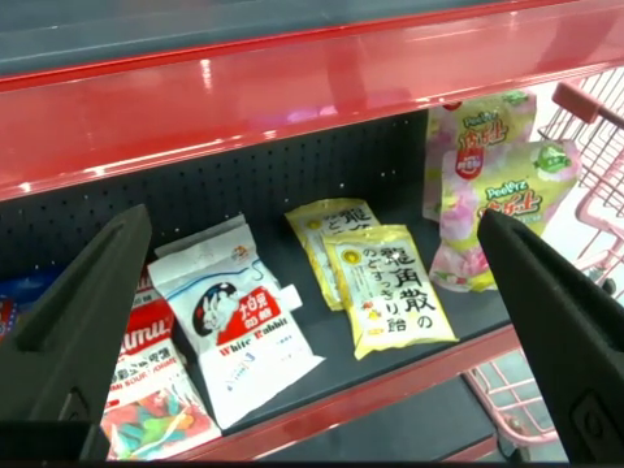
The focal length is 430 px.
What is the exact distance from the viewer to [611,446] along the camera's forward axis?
3.13 inches

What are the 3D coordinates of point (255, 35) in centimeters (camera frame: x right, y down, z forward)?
(-2.3, -7.9, 16.8)

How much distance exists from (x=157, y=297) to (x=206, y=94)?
0.399 meters

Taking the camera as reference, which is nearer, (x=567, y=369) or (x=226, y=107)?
(x=567, y=369)

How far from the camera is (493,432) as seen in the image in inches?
33.74

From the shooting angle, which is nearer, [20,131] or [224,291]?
[20,131]

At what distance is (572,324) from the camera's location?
91 mm

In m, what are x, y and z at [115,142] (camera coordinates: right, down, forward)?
(-0.075, -0.035, 0.158)

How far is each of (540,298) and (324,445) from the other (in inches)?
31.83

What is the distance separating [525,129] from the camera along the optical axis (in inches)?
25.11

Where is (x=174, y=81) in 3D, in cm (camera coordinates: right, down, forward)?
(-5.2, -5.8, 16.0)

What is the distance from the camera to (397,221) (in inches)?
25.80

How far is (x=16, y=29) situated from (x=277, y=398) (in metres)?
0.418

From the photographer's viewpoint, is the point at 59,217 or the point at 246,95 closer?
the point at 246,95

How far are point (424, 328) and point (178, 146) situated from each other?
0.439 meters

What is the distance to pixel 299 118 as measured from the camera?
0.181m

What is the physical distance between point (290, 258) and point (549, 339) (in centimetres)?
51.6

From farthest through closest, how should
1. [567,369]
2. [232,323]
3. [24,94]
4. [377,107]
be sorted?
[232,323] → [377,107] → [24,94] → [567,369]

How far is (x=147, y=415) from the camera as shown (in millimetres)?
434

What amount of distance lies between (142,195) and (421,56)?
1.449 ft

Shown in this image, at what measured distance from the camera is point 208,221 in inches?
23.91

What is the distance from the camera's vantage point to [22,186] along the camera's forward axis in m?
0.150

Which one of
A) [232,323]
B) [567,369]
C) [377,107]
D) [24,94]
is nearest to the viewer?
[567,369]
